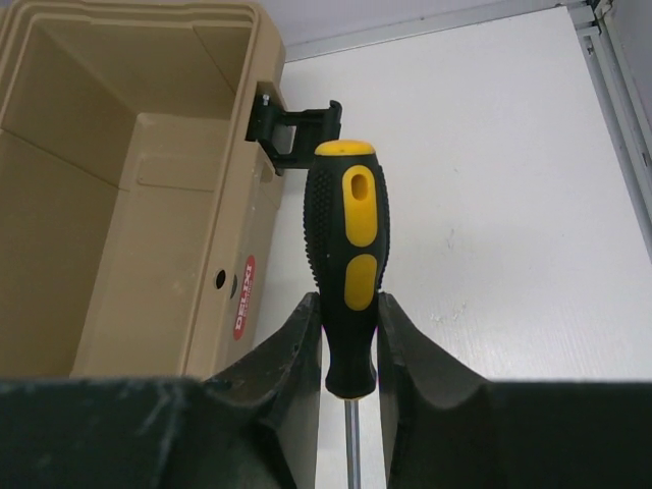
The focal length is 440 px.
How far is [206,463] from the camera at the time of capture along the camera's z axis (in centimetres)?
3.5

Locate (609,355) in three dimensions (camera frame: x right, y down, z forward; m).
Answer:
(0.275, 0.107, 0.406)

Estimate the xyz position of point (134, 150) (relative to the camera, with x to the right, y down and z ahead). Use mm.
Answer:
(-225, -111, 535)

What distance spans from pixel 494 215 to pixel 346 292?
1.209 ft

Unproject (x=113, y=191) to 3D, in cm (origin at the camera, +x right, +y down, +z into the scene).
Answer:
(-24.0, -6.1, 51.4)

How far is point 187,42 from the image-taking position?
393 millimetres

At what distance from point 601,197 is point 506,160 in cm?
10.4

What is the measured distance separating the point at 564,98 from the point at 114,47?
463mm

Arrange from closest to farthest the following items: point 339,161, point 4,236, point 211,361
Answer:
point 339,161 → point 211,361 → point 4,236

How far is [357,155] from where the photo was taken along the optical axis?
12.3cm

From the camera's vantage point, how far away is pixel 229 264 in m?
0.31

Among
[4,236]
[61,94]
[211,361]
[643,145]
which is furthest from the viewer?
[643,145]

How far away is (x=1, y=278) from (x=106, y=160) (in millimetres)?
168

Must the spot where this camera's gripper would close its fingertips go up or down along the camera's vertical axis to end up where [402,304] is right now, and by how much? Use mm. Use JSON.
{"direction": "down", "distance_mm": 42}

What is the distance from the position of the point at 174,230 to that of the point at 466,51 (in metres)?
0.39

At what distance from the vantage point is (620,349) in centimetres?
40.5

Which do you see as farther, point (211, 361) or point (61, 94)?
point (61, 94)

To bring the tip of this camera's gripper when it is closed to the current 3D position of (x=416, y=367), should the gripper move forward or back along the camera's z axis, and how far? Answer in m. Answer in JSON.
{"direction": "back", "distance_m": 0.067}

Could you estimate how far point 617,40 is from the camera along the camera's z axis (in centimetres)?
49.4

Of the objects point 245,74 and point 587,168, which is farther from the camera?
point 587,168

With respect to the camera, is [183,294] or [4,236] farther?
[183,294]

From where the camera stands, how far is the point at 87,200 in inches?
18.78

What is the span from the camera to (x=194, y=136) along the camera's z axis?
0.53 m

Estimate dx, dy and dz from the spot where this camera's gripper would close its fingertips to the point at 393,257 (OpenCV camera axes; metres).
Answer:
(0.063, -0.006, 0.313)

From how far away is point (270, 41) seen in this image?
345 mm

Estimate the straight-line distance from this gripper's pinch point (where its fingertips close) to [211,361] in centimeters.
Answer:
17.8

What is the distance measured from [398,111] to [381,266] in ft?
1.33
